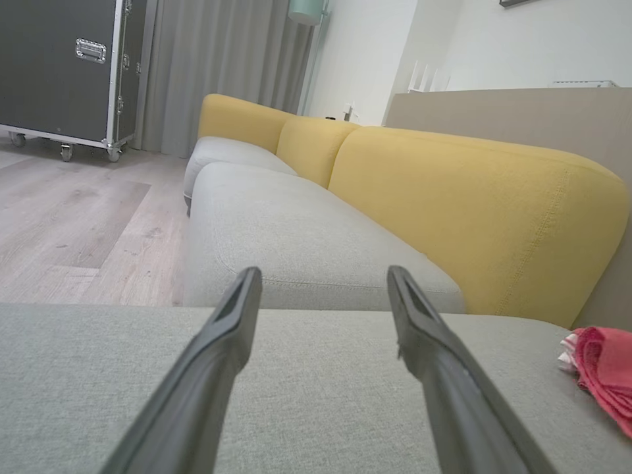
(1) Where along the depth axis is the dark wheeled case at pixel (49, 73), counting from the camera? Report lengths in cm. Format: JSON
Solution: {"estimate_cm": 186.0}
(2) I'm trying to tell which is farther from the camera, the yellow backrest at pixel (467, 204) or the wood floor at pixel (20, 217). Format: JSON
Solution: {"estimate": "wood floor"}
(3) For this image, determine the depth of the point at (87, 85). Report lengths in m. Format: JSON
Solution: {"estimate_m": 1.944}
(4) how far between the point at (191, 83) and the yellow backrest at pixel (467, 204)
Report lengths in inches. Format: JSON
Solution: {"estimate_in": 120.8}
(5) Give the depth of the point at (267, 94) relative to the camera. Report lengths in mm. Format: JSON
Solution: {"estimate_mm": 3326}
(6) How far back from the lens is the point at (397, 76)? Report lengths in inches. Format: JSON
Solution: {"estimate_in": 69.2}
